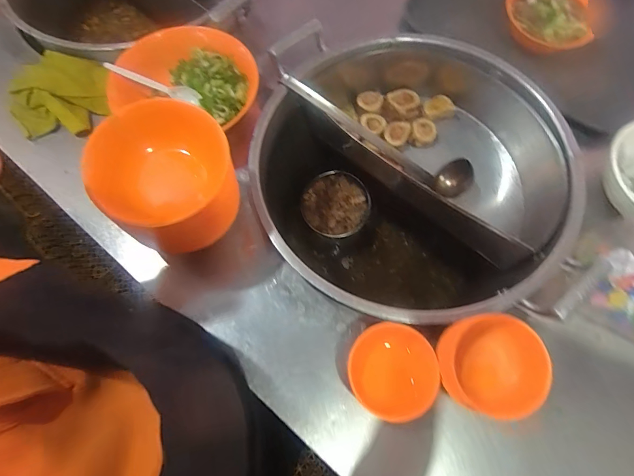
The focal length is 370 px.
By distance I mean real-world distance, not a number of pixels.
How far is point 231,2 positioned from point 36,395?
0.61 m

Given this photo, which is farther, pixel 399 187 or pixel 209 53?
pixel 399 187

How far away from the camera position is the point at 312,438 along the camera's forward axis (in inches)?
17.77

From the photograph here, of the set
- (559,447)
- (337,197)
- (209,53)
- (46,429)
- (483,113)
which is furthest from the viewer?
(337,197)

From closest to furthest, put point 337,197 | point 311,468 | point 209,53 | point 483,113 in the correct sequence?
point 209,53 → point 483,113 → point 337,197 → point 311,468

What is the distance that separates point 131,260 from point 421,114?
55.9 cm

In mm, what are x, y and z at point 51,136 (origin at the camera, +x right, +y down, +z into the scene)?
(-434, -166, 601)

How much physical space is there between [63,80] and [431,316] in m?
0.69

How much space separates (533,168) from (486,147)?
95mm

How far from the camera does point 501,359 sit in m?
0.41

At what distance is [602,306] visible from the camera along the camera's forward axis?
505mm

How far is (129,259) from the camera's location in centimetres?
56.5

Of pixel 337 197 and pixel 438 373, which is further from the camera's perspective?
pixel 337 197

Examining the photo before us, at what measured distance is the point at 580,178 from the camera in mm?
509

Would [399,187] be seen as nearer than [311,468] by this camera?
Yes

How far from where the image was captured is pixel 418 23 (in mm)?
664

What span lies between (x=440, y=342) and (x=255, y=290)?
251 mm

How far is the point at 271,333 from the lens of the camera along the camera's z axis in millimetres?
497

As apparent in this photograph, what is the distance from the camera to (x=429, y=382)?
426mm

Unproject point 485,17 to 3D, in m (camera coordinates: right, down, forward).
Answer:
(0.324, -0.423, 0.705)

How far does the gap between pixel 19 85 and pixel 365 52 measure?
0.59 meters

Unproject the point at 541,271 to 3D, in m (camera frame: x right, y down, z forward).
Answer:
(0.290, 0.043, 0.473)

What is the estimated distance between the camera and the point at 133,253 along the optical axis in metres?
0.57
